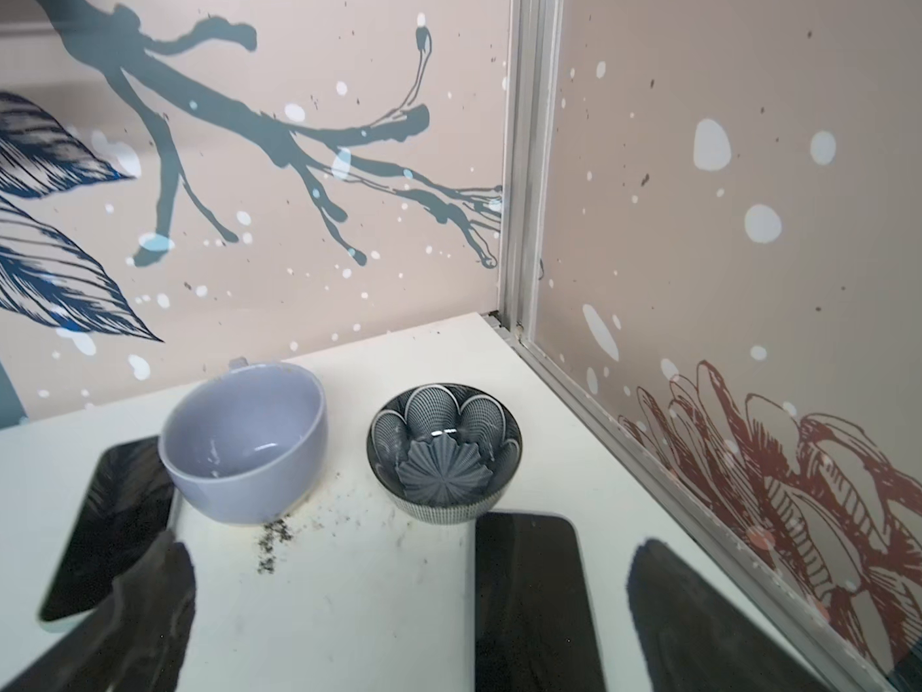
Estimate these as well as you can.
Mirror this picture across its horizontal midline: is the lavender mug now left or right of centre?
left
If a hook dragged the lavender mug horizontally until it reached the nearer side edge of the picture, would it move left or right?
left
